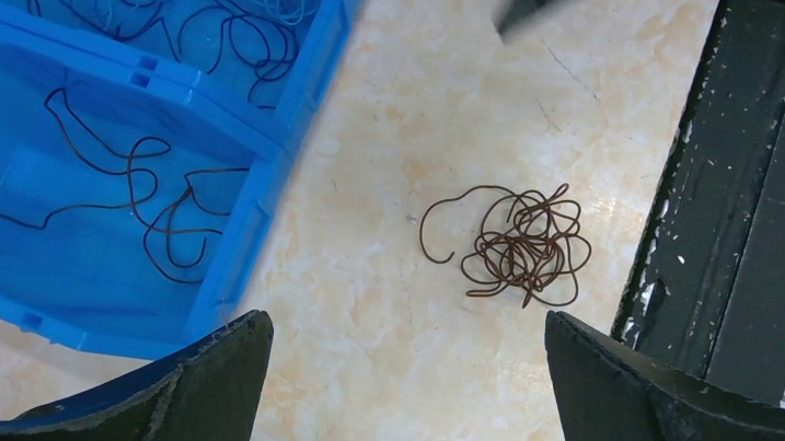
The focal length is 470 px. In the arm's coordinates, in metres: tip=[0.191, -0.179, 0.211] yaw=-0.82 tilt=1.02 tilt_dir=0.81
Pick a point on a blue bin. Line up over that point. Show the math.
Blue bin: at (0, 125)
Going straight down, the gripper lands at: (432, 330)
Offset right in the picture ~ -0.321 m
Offset up in the picture ~ 0.151 m
Picture right, in the arm's axes = (cos(yaw), sin(yaw)) = (cos(-0.82), sin(-0.82)) = (0.682, -0.731)
Picture up, in the arm's axes = (-sin(yaw), cos(yaw)) = (0.731, 0.682)
Move = offset right * picture right + offset up * picture up = -0.321 * (0.682, -0.731) + 0.151 * (0.731, 0.682) = (-0.109, 0.338) m
New position = tip + move = (0.191, -0.179) + (-0.109, 0.338) = (0.082, 0.159) m
Length of the move = sqrt((-0.109)**2 + 0.338**2) = 0.355 m
Lined up before moving (within 0.02 m)? 0.355 >= 0.02, so no
